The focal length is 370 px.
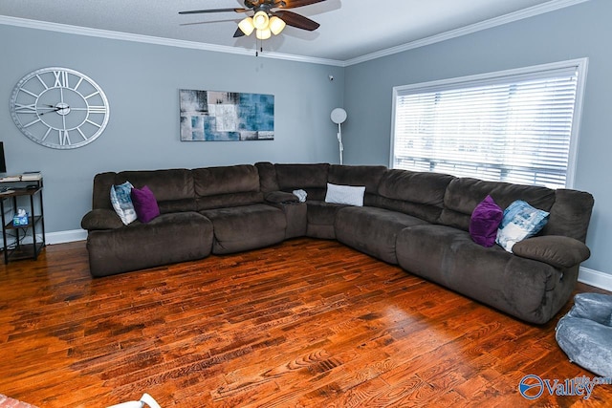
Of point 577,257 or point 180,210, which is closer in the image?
point 577,257

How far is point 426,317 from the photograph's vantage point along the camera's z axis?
2.82 metres

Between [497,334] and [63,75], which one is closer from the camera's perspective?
[497,334]

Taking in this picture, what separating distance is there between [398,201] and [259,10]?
2.76 m

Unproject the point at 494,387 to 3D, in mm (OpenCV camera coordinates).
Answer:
(1046, 1017, 2051)

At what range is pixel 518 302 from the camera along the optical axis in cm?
270

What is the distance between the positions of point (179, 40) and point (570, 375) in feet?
17.0

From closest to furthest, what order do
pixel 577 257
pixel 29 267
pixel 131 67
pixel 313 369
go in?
pixel 313 369, pixel 577 257, pixel 29 267, pixel 131 67

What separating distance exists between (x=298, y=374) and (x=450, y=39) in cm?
413

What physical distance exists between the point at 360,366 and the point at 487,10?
3497 mm

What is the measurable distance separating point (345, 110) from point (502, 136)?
2835 mm

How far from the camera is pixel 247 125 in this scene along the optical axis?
5.51 m

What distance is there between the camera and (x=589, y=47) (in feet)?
10.6

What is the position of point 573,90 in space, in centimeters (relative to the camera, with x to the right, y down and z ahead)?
(246, -105, 340)

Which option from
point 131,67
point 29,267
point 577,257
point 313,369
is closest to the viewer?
point 313,369

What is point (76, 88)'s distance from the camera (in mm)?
4340

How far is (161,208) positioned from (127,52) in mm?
2017

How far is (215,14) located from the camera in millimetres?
3719

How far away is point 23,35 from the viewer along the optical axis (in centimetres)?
404

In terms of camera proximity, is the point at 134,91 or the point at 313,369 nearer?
the point at 313,369

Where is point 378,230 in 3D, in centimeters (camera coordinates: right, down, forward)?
(77, 29, 396)

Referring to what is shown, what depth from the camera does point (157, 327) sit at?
2648mm

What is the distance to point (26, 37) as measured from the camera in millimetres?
4051
